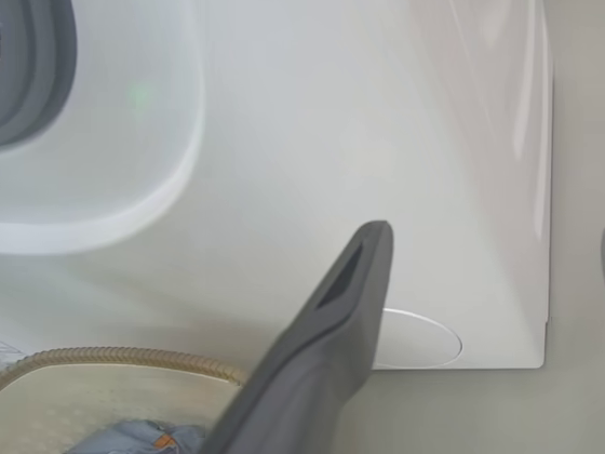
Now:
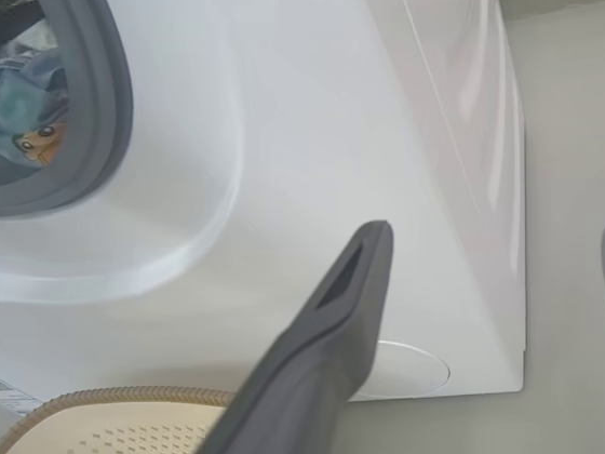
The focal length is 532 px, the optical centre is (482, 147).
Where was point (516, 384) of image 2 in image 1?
[536, 359]
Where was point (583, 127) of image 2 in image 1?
out of view
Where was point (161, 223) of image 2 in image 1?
[125, 167]
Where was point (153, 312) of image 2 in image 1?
[126, 269]
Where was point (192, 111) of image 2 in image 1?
[144, 26]
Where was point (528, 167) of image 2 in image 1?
[554, 120]
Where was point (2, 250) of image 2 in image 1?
out of view
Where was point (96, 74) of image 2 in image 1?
out of view
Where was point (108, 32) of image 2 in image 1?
out of view
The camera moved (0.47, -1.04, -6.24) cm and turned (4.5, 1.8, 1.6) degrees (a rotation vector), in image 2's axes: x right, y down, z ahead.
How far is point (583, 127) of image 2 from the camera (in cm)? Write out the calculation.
In image 1: out of view, so can't triangulate
Estimated depth ≈ 69.6 cm
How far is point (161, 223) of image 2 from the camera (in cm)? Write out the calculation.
In image 1: (125, 167)
Lens distortion: too large to triangulate
Estimated depth ≈ 34.1 cm
